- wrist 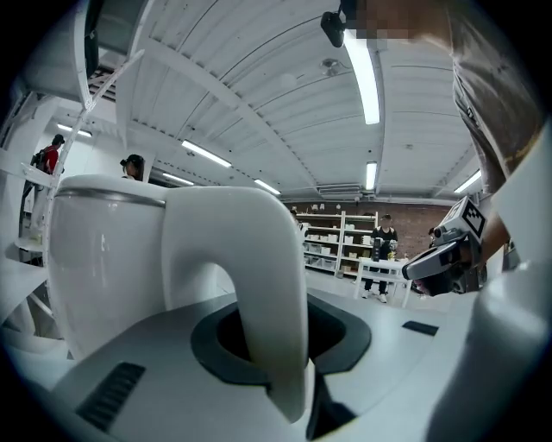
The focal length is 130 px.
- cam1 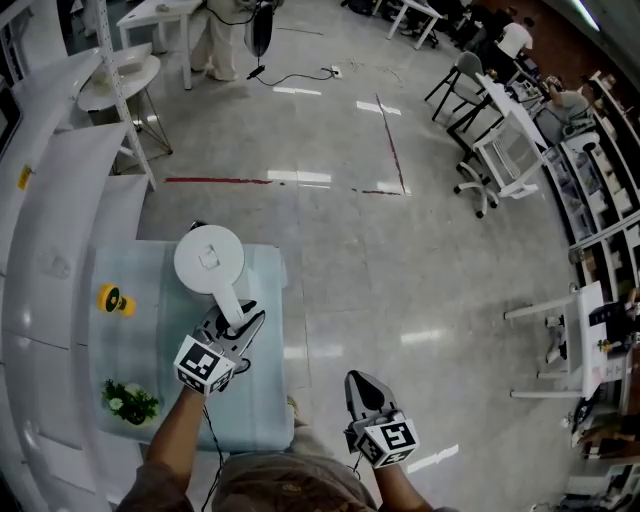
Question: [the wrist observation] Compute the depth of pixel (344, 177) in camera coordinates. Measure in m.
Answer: around 3.48 m

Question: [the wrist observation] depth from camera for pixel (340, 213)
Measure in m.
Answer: around 4.01 m

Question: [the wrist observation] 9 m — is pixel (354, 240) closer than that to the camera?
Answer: yes

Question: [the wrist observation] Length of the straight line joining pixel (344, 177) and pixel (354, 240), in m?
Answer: around 1.97 m

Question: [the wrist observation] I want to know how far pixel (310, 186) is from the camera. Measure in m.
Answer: around 4.29 m

